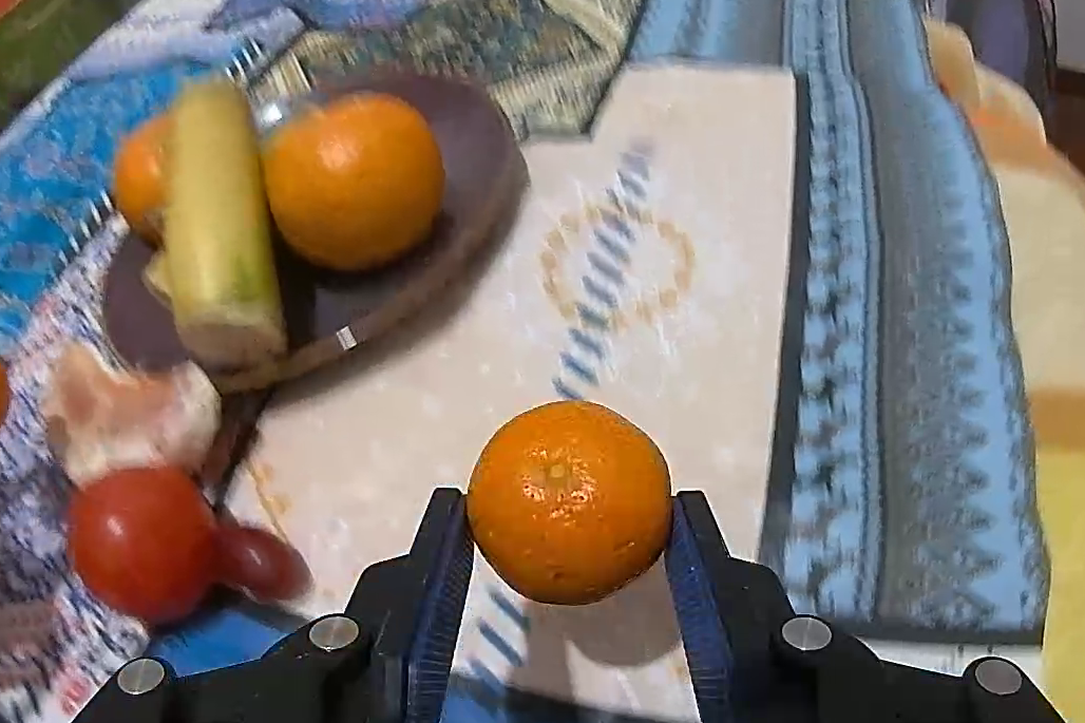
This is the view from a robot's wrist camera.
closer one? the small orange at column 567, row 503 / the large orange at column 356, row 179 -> It looks like the small orange is nearer.
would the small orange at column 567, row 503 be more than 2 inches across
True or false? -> False
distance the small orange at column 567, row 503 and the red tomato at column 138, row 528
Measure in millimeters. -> Straight line: 125 millimeters.
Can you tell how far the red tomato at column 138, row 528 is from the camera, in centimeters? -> Looks like 14.4 centimeters.
